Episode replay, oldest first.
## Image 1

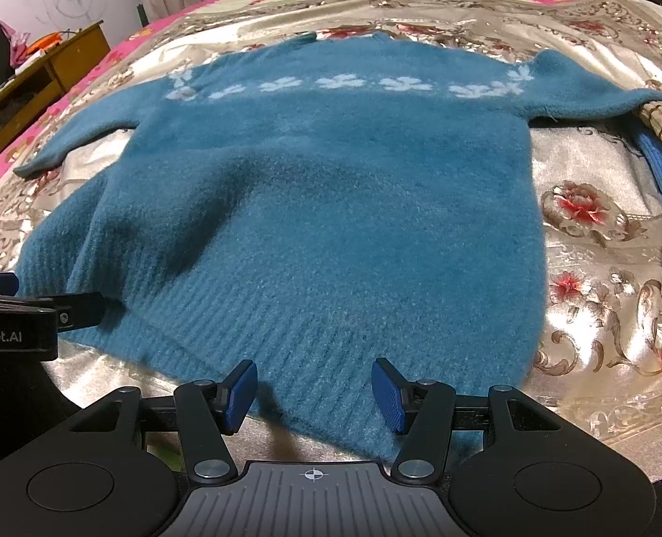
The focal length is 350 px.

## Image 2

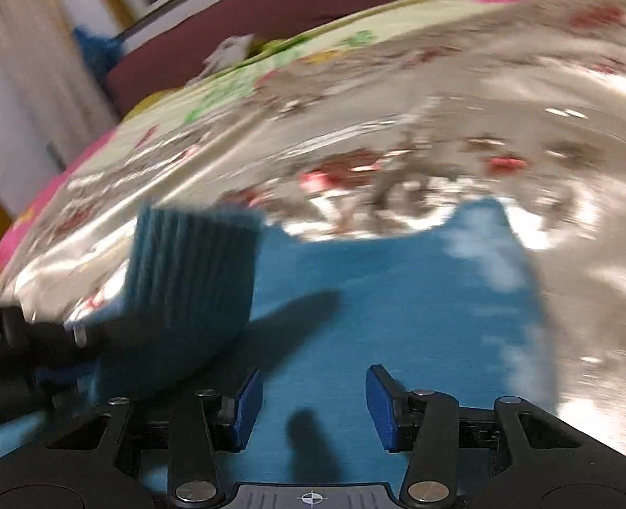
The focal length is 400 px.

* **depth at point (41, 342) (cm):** 12.6
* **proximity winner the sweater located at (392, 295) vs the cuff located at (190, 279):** cuff
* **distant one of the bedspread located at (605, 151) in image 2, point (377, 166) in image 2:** point (377, 166) in image 2
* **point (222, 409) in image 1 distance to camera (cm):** 8.3
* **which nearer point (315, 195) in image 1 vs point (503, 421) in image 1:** point (503, 421) in image 1
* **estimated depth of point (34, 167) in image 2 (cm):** 191.3
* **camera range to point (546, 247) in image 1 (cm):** 19.7
